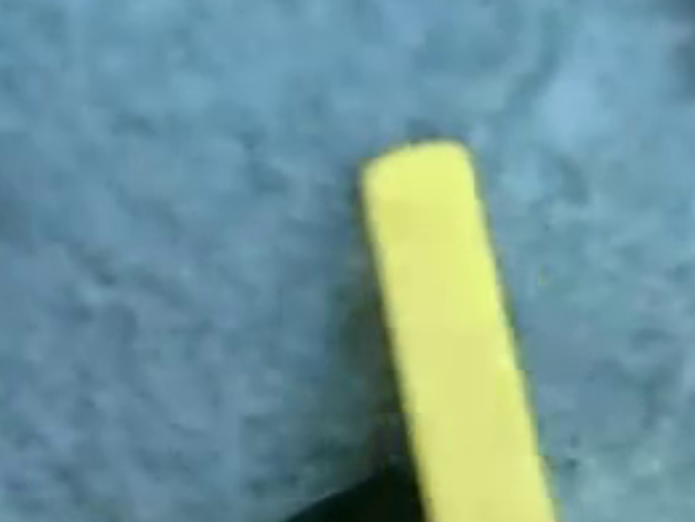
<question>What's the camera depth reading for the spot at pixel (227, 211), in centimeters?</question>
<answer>10.0</answer>
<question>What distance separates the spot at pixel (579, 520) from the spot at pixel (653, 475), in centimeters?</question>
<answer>0.9</answer>
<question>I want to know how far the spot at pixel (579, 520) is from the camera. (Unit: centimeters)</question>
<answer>10.8</answer>
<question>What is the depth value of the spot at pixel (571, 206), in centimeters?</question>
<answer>9.3</answer>
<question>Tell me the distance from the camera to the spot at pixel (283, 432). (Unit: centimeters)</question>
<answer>11.0</answer>
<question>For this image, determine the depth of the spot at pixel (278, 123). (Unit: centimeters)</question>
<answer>9.5</answer>
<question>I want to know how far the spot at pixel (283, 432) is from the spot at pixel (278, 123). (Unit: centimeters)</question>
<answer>3.0</answer>
